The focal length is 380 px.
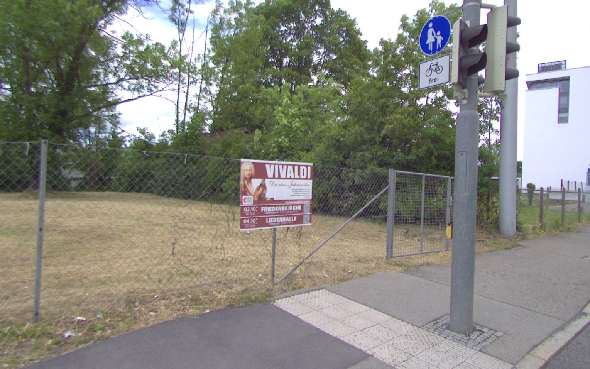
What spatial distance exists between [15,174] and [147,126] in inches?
345

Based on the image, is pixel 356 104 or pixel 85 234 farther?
pixel 356 104

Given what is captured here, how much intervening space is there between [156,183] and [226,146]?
603cm

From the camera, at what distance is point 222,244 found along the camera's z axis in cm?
721

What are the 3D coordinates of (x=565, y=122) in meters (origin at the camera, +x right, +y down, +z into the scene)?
(52.84, -11.75, 74.42)

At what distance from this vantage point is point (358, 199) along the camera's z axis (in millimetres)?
11873

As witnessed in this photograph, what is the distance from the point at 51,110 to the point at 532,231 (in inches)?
701

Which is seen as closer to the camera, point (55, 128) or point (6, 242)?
point (6, 242)

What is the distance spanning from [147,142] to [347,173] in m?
18.8

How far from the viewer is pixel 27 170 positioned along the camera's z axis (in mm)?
16878

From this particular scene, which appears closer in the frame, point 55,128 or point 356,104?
point 356,104

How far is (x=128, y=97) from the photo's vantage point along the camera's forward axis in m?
17.2

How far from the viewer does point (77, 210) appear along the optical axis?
35.7 feet

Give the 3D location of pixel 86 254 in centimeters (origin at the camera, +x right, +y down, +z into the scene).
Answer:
(-337, 109, 623)

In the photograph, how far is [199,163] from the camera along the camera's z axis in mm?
19342

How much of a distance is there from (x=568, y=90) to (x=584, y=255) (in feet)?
280

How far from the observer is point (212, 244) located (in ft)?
23.5

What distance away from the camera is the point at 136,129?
2576 centimetres

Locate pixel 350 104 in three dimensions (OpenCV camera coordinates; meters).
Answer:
(1.71, -2.34, 11.67)

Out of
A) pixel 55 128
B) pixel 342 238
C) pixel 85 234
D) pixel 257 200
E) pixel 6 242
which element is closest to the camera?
pixel 257 200

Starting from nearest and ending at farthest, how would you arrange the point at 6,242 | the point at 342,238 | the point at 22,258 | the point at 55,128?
1. the point at 22,258
2. the point at 6,242
3. the point at 342,238
4. the point at 55,128

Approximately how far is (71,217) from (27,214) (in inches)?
60.3

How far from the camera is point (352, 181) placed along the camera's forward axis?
11555 millimetres
